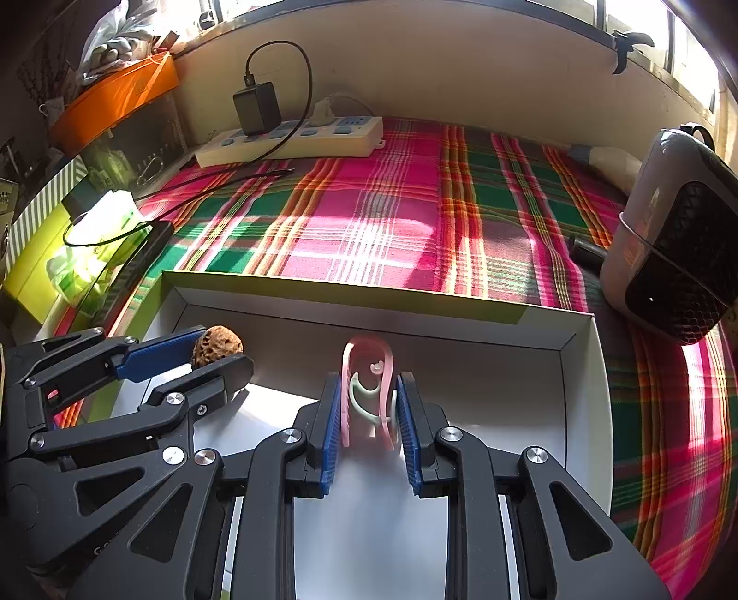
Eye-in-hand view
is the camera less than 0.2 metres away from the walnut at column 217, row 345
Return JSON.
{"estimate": true}

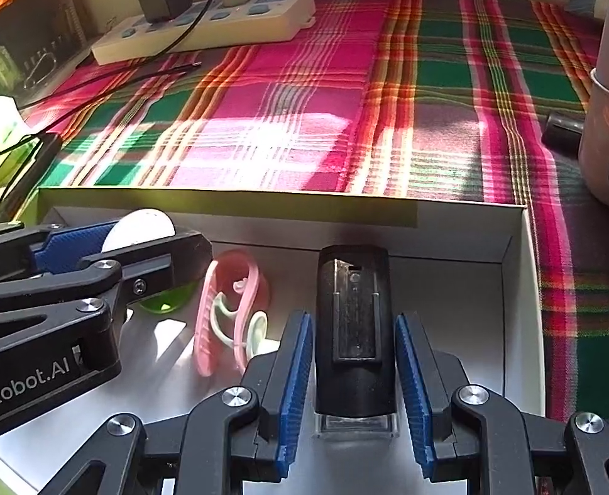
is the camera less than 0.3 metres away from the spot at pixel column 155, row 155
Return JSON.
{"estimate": true}

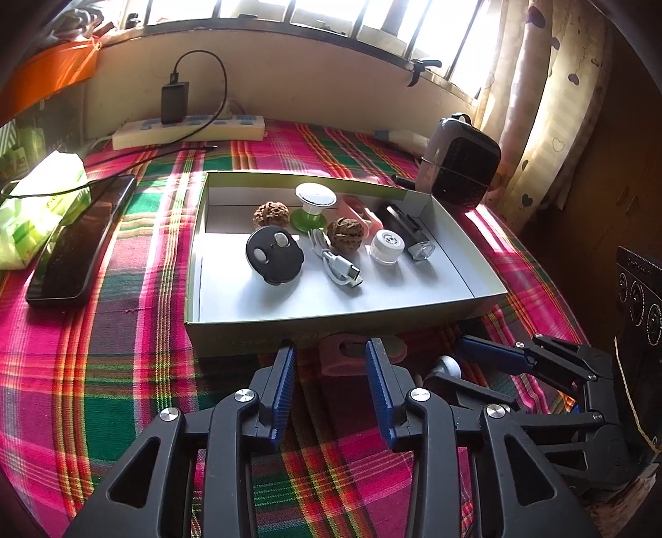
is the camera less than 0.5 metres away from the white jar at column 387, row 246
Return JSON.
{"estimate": true}

